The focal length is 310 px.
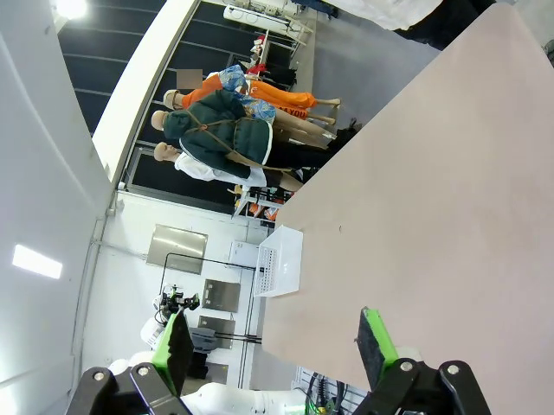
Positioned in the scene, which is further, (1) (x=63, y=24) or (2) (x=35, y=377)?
(1) (x=63, y=24)

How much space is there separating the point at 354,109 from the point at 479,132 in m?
2.617

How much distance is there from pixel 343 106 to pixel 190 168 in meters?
1.702

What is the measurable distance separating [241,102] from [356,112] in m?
1.070

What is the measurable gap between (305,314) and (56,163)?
2.661 metres

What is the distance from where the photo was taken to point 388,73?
227.7 cm

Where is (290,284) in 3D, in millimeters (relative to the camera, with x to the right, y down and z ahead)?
(35, 207, 995)

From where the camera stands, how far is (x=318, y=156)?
236.7 cm

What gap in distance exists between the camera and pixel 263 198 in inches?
134.21

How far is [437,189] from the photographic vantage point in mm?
461

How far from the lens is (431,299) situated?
0.427m

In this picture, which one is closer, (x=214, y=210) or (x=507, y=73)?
(x=507, y=73)

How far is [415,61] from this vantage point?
192.5 centimetres

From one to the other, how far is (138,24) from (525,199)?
18.788 ft

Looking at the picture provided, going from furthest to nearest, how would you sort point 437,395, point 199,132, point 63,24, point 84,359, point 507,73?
point 63,24 > point 84,359 > point 199,132 > point 507,73 > point 437,395

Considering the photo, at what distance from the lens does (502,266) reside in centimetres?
31.5

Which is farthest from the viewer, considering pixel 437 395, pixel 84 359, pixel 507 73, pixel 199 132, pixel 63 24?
pixel 63 24

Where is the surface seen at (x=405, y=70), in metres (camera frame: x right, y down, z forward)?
(0.947, -1.123, 2.037)

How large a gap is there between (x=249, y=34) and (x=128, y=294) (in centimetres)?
518.5

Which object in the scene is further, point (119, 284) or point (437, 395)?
point (119, 284)

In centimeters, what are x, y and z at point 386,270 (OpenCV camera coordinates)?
(19.9, 9.3, 55.3)

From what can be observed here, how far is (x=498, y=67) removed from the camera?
0.348m

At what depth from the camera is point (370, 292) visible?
587 millimetres
